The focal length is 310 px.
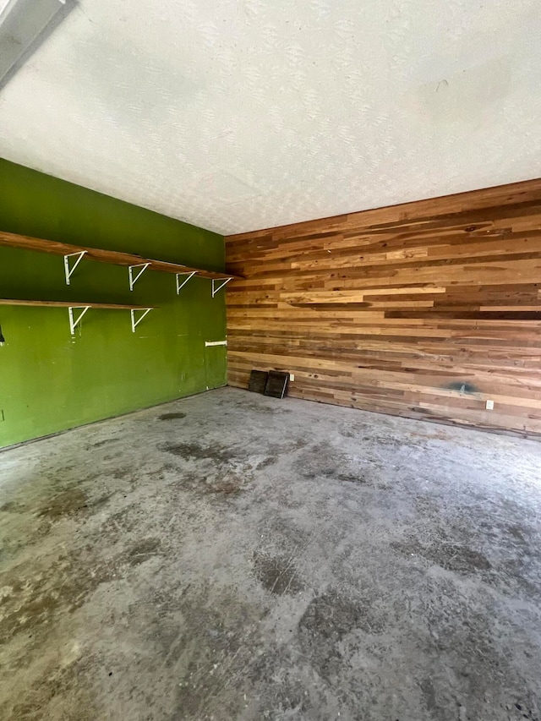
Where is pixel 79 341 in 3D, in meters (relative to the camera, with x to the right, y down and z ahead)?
(-2.14, -0.22, 3.43)

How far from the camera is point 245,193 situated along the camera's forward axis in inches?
135

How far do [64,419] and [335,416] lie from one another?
317 cm

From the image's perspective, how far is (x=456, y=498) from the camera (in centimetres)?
221

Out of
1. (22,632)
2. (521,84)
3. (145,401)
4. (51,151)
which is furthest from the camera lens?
(145,401)

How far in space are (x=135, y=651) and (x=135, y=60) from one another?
2.75 m

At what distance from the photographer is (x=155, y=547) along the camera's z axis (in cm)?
173

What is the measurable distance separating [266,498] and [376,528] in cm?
75

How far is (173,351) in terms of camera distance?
14.9 feet

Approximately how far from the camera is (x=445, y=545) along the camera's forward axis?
1762mm

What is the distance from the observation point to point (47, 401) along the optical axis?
3.20 meters

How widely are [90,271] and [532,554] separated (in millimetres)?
4425

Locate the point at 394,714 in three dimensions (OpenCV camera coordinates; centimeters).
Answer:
(41, 117, 101)

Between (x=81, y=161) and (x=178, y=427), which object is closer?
(x=81, y=161)

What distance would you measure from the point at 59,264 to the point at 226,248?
2726 millimetres

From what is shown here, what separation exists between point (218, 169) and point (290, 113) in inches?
40.7

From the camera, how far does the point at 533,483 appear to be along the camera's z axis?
95.3 inches

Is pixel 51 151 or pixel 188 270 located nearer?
pixel 51 151

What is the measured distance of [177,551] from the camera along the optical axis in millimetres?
1701

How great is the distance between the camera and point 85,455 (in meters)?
2.84

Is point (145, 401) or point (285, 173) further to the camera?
point (145, 401)

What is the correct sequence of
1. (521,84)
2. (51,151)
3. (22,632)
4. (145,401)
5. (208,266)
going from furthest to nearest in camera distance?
(208,266)
(145,401)
(51,151)
(521,84)
(22,632)

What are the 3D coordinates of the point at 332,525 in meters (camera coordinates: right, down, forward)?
(0.39, 1.04, 1.92)
